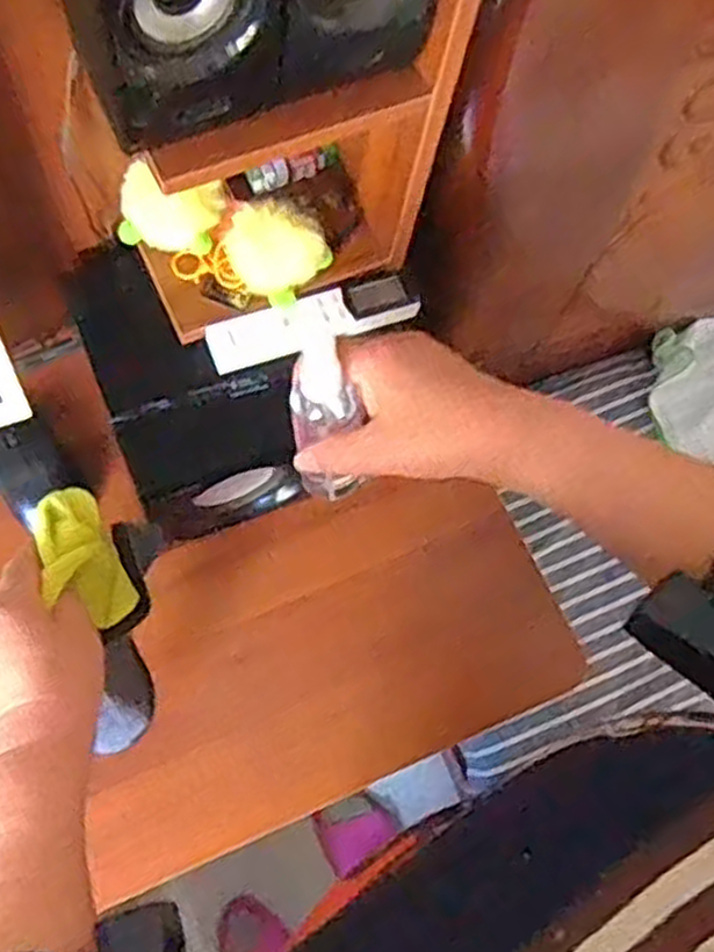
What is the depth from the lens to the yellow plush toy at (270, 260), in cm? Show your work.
Edges: (235, 210), (308, 283)
Physical span across the line of sight ≈ 7.0 cm
Span in the image = sqrt((308 - 235)^2 + (283 - 210)^2) = 103 px
Focal length ≈ 900 px
Depth = focal length * physical span / span in the image = 900 * 7.0 / 103 = 61.2 cm
